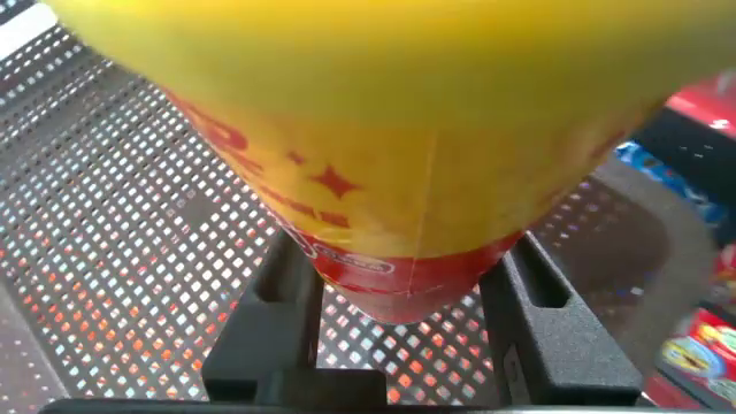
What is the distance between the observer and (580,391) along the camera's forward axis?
0.213 ft

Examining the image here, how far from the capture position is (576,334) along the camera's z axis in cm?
7.3
